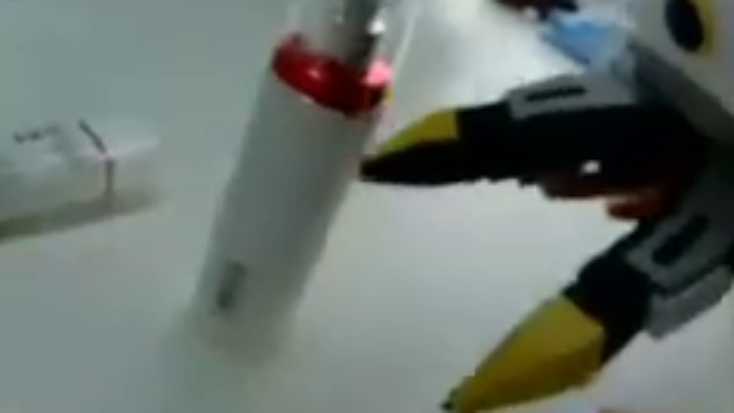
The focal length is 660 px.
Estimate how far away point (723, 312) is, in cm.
43.7
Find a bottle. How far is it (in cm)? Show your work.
Position in the image: (328, 75)
Edges: (249, 132), (356, 172)
Size in the image = sqrt((356 - 249)^2 + (172 - 132)^2) = 114 px
True size ≈ 4.2 cm
Depth = focal length * true size / size in the image = 660 * 4.2 / 114 = 24.3 cm
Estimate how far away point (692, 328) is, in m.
0.40
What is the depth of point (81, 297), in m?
0.27
